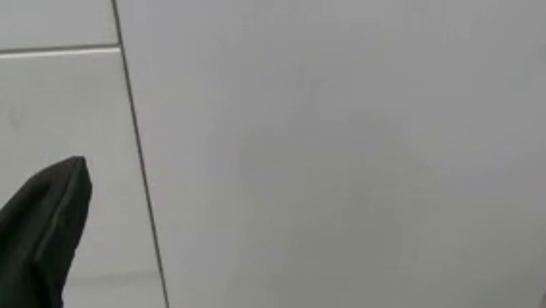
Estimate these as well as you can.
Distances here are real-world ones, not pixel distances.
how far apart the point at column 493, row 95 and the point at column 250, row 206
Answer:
21.6 cm
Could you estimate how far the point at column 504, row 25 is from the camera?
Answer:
46.0 cm
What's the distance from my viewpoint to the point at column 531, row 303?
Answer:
65.5 cm
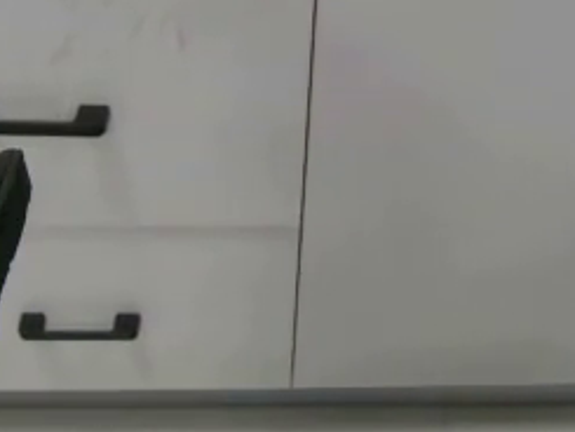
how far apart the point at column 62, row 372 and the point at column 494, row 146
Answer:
43.1 cm
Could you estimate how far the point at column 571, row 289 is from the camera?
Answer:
66.8 cm
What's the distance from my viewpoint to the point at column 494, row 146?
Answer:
56.0 cm
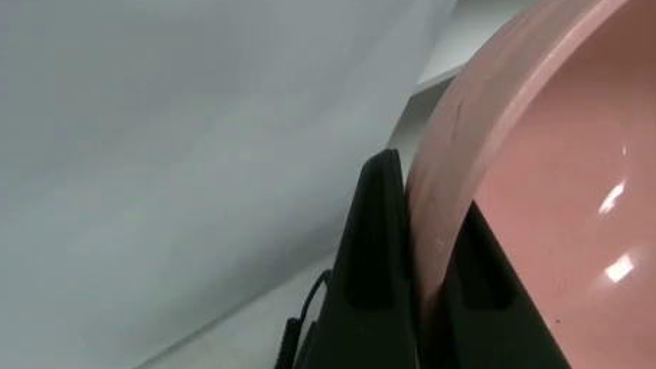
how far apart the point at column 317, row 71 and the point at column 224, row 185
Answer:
10.5 cm
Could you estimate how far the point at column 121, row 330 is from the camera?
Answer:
43.4 cm
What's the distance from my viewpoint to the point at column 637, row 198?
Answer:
15.0 cm
